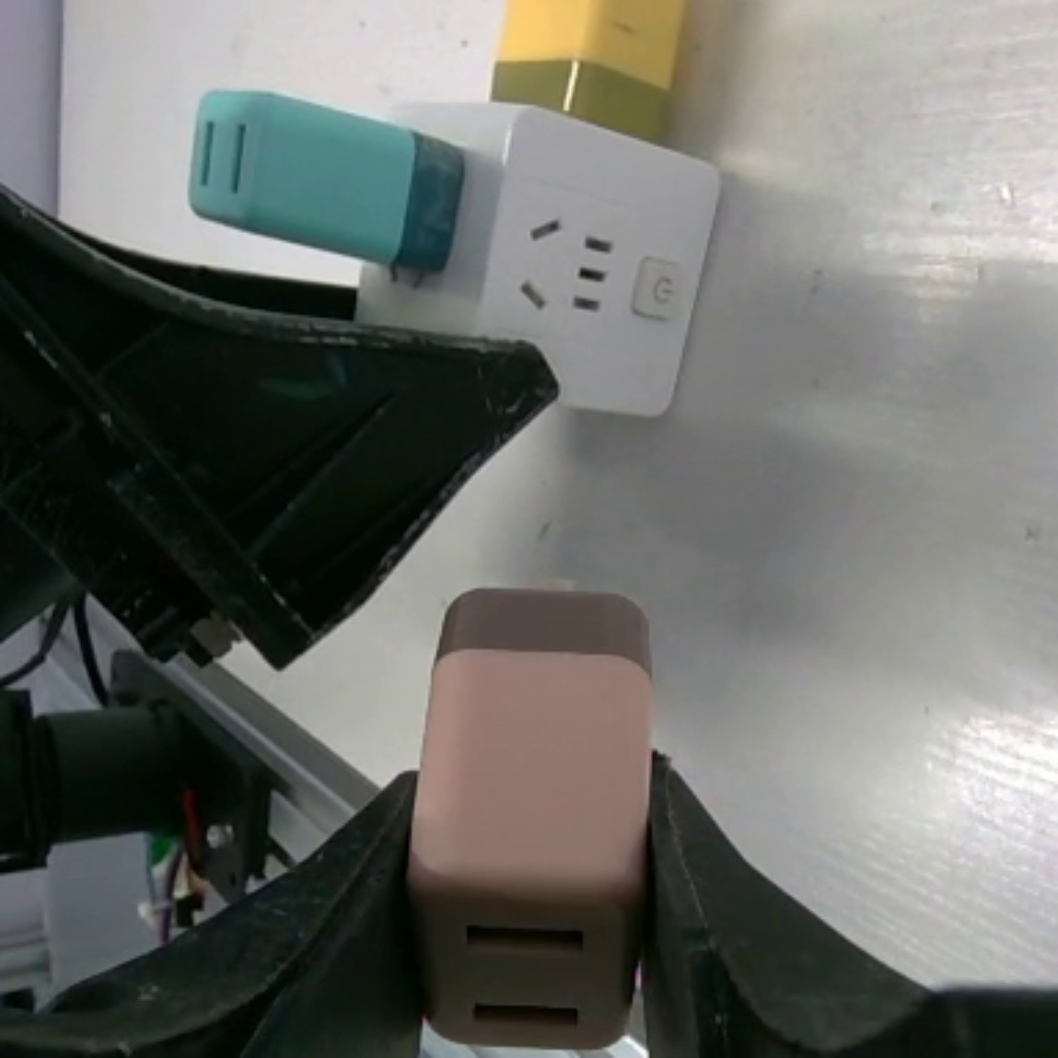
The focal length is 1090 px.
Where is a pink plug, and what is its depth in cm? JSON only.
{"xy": [531, 885], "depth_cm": 11.4}
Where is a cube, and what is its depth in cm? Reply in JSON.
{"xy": [567, 263], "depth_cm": 23.3}
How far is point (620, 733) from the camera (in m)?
0.123
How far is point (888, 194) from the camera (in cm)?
21.4
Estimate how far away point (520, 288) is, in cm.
22.9
